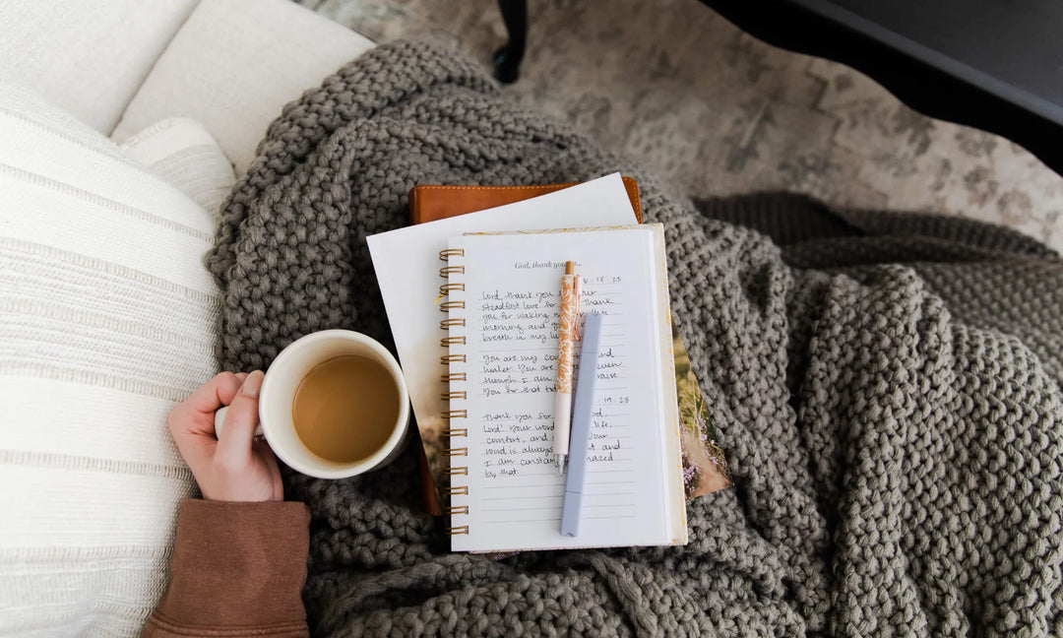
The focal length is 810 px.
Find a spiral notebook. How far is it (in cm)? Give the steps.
Pixel: (523, 390)
Edge pixels: (548, 230), (571, 546)
Span in the image = √((571 − 548)² + (546 − 230)²) = 317 px
Real span ≈ 20.6 cm
Distance from the camera = focal length × real span ÷ span in the image = 810 × 20.6 ÷ 317 = 52.6 cm
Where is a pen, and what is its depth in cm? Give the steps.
Pixel: (581, 425)
Edge pixels: (568, 534), (595, 313)
Span in the image = √((595 − 568)² + (534 − 313)²) = 223 px
Real span ≈ 14.2 cm
Distance from the camera = focal length × real span ÷ span in the image = 810 × 14.2 ÷ 223 = 51.6 cm
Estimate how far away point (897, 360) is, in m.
0.563
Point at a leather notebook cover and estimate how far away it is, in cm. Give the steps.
Pixel: (486, 199)
Edge pixels: (409, 203), (637, 190)
Span in the image = √((637 − 409)² + (203 − 190)²) = 228 px
Real span ≈ 15.7 cm
Distance from the camera = focal length × real span ÷ span in the image = 810 × 15.7 ÷ 228 = 55.8 cm
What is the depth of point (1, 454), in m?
0.441
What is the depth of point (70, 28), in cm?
61.7
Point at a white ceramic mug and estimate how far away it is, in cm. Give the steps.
Pixel: (286, 394)
Edge pixels: (216, 429), (406, 381)
Span in the image = √((406 − 216)² + (429 − 381)²) = 196 px
Real span ≈ 11.9 cm
Distance from the camera = focal length × real span ÷ span in the image = 810 × 11.9 ÷ 196 = 49.2 cm
